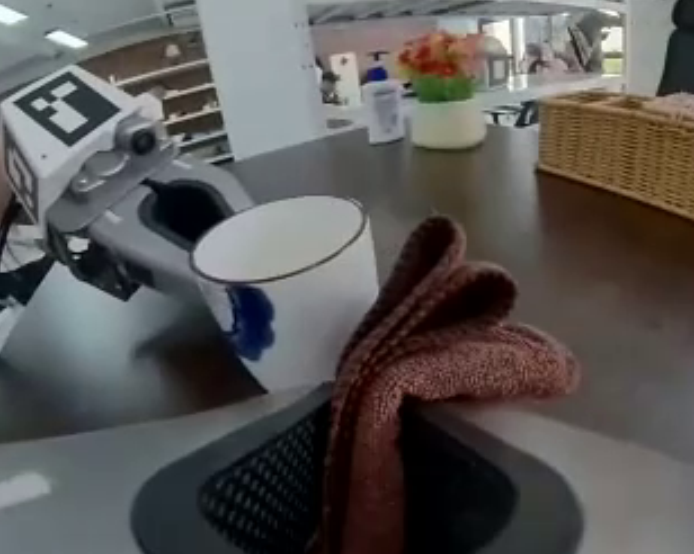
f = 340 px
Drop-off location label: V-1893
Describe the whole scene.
A gripper holds a folded reddish-brown cloth next to a white mug with a blue design on a dark table. Another gripper with a black-and-white marker is at the left, by the mug. Farther back are a pot of red and orange flowers, a wicker basket and some shelves.
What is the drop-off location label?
V-1893
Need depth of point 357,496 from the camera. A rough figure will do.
about 4 in
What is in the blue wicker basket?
The wicker basket is tan, not blue.
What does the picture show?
Two robotic grippers work at a dark tabletop, one of them gripping a folded cloth beside a mug.
